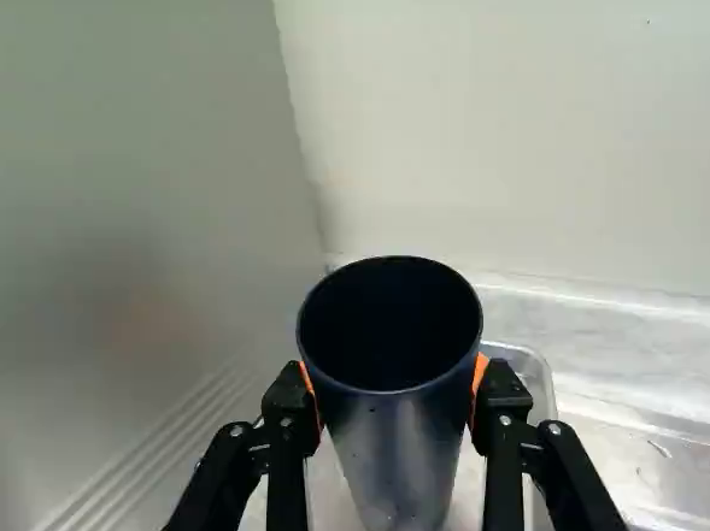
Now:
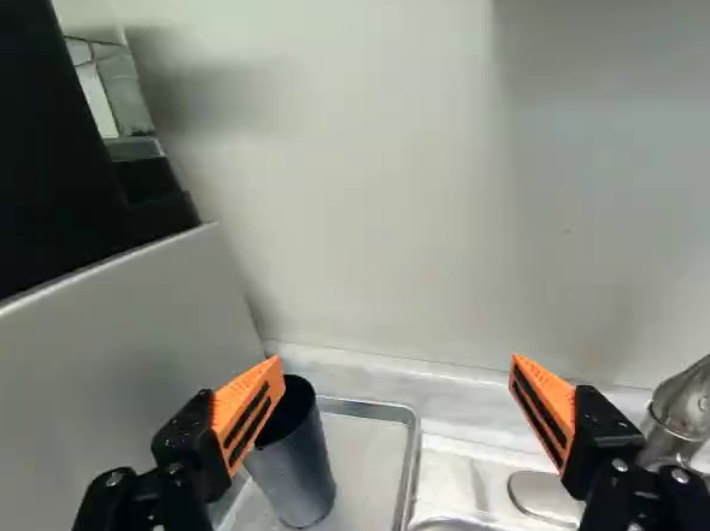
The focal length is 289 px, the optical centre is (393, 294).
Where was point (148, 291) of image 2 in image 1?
[145, 29]
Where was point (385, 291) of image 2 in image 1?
[519, 152]
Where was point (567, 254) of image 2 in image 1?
out of view
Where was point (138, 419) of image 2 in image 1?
[112, 271]
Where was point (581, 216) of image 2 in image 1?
out of view
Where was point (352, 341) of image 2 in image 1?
[445, 249]
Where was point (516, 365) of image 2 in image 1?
moved
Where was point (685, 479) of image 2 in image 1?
on the gripper
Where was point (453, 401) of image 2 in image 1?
[607, 342]
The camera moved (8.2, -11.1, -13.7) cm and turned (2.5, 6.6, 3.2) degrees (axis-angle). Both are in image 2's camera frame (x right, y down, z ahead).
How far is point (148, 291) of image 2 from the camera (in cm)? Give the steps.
Same point in image 1: (145, 29)
Lens distortion: too large to triangulate
Depth by eye: about 25.8 cm
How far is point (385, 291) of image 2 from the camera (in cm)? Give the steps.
Same point in image 1: (519, 152)
Lens distortion: small
With the camera's turn undone = (519, 152) rotated by (-2.5, -6.6, -3.2) degrees = (472, 167)
Shift in y = 167 - 291 = -124 px
Pixels from centre = 167 - 294 = -127 px
Depth = (focal length * move down - pixels from centre * move ahead) / shift = (289 * (-11.1) - (-127) * (-13.7)) / (-124) = (-3207.9 - 1739.9) / (-124) = -4947.8 / (-124) = 39.9 cm
